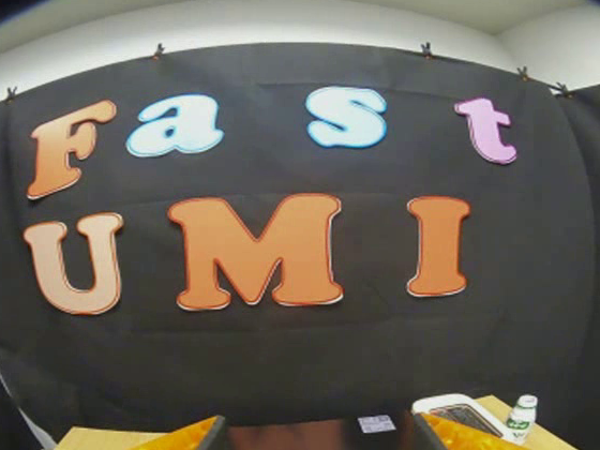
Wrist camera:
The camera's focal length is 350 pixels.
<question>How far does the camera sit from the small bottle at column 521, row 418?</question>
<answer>18.2 inches</answer>
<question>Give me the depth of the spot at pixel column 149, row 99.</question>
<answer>29.2 inches</answer>
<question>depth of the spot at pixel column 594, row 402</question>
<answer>26.4 inches</answer>
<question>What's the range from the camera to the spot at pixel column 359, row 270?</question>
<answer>29.0 inches</answer>
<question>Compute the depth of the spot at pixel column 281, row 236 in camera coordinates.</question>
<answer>28.8 inches</answer>
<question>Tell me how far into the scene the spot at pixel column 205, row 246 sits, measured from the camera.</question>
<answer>28.6 inches</answer>
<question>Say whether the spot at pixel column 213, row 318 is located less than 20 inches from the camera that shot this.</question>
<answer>nope</answer>
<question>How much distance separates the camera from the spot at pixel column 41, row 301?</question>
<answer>28.1 inches</answer>
